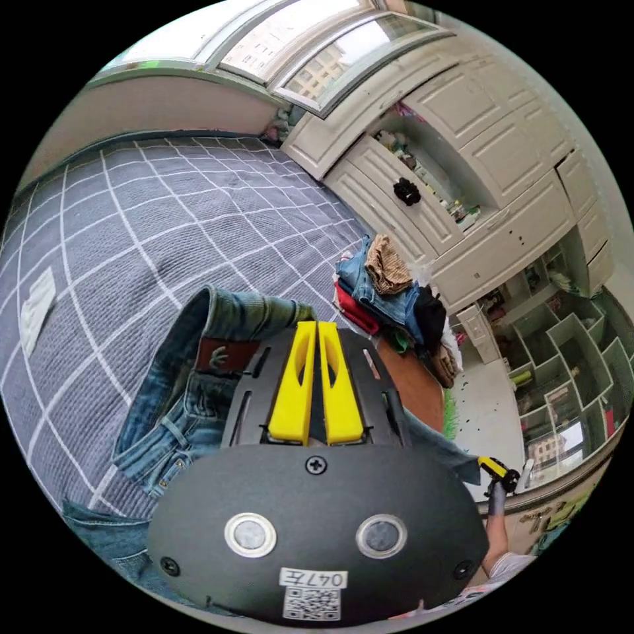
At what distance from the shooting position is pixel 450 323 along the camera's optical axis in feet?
6.07

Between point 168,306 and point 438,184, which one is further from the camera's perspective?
point 438,184

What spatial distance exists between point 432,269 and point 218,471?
83.69 inches

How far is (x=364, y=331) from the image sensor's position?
0.95 m

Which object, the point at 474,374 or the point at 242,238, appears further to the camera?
the point at 474,374

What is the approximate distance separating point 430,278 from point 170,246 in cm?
202.9

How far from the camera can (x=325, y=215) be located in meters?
1.37

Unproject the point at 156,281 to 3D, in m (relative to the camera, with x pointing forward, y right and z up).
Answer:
(0.413, -0.471, 0.116)

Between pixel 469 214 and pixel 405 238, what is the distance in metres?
0.78

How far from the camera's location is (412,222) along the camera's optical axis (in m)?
1.51

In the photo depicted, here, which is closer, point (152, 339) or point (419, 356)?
point (152, 339)

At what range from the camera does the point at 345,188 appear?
61.15 inches

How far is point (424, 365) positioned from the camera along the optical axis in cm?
120.8

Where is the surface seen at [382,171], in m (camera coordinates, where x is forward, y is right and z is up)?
(1.324, 0.595, 1.381)

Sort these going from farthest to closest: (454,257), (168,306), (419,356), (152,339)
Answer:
(454,257)
(419,356)
(168,306)
(152,339)

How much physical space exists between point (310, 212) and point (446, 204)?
133.0cm

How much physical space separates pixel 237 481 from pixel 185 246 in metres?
0.71

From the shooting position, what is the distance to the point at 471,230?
4.317 feet

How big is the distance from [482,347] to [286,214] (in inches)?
107.81

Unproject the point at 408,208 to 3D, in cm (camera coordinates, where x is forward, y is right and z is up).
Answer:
(144.3, 85.0, 106.2)

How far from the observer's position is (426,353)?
1169mm

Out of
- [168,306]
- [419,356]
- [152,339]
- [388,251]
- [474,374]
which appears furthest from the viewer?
[474,374]

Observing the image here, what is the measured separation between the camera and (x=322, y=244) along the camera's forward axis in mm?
1105
